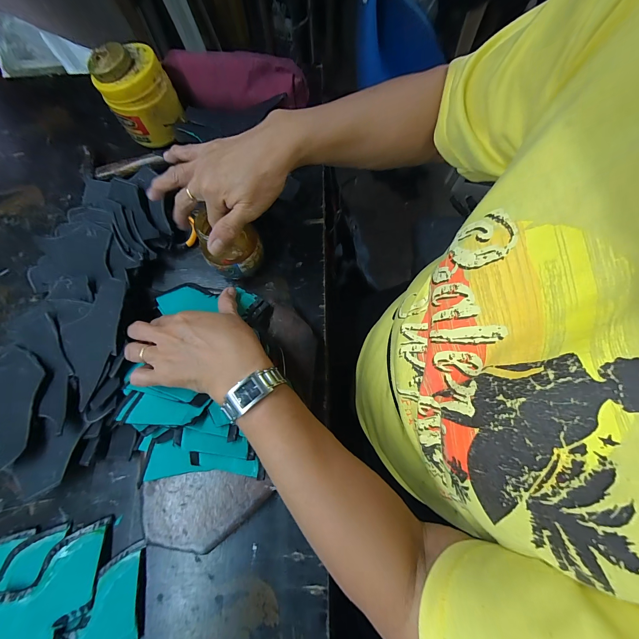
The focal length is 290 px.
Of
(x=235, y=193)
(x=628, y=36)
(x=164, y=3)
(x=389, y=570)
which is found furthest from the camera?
(x=164, y=3)

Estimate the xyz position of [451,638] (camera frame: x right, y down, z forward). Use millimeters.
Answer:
(74, 180, 162)

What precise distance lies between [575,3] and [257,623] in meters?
0.533

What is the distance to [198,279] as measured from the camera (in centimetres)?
39.6

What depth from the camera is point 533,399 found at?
15.5 centimetres

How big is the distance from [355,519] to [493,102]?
33.8 cm

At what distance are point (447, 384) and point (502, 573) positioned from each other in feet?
0.370

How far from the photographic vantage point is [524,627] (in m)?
0.142

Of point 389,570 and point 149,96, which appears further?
point 149,96

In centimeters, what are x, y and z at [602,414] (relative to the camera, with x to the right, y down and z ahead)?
(13.2, 4.4, 13.4)

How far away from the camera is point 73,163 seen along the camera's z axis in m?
0.469

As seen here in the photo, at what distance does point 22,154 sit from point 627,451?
797mm

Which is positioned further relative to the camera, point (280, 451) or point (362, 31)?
point (362, 31)

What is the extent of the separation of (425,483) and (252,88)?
58.2cm

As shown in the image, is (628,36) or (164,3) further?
(164,3)

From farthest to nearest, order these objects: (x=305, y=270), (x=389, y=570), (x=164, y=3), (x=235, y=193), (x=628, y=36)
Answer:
(x=164, y=3)
(x=305, y=270)
(x=235, y=193)
(x=389, y=570)
(x=628, y=36)

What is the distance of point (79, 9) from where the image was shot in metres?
1.179

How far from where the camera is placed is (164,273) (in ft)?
1.299

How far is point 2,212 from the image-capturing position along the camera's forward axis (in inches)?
17.55

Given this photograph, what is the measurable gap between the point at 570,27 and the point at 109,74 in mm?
495

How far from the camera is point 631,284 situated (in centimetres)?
13.4

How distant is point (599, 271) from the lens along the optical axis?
15.0cm

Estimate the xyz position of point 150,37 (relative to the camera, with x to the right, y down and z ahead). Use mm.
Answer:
(-788, -1313, 1340)
